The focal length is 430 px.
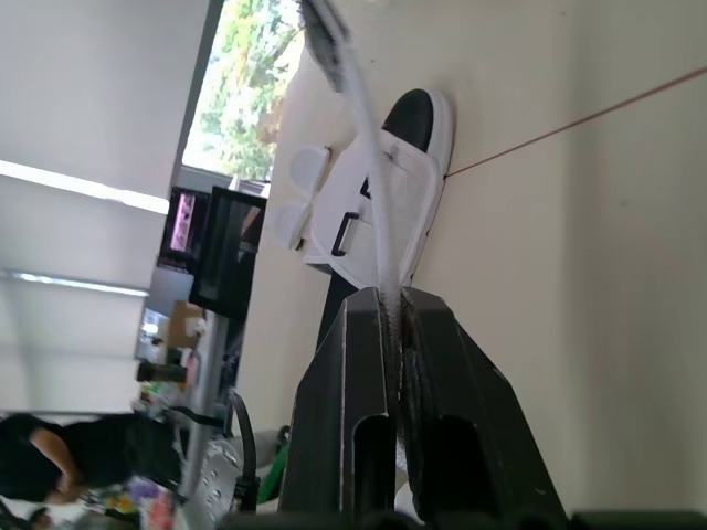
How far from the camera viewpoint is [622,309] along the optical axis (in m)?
0.17

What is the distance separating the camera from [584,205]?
0.625ft

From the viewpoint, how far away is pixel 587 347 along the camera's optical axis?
177 mm

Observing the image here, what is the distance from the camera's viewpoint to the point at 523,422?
2.52 inches

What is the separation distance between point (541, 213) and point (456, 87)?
13.4 cm

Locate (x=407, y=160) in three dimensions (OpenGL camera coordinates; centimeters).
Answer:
(3.4, 7.2, -28.7)

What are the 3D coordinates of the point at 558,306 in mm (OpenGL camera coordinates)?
(91, -17, -193)

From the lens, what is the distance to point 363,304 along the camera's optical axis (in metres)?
0.08

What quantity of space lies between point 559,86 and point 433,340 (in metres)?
0.20

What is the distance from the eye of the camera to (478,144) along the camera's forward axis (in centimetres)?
26.6

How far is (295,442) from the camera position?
0.210 feet

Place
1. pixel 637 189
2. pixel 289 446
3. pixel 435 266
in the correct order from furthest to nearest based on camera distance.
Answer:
pixel 435 266
pixel 637 189
pixel 289 446

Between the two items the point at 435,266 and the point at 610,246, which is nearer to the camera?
the point at 610,246

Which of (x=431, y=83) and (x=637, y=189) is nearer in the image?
(x=637, y=189)

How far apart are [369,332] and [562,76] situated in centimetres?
20.2

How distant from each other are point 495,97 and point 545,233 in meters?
0.10

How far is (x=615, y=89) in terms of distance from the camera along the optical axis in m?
0.19

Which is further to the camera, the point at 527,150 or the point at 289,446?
the point at 527,150

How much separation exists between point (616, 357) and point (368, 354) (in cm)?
13.9

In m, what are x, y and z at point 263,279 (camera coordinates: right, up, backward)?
(-0.156, -0.019, -0.724)

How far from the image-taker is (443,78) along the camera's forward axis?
12.42 inches

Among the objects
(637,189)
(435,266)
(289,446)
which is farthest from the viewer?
(435,266)
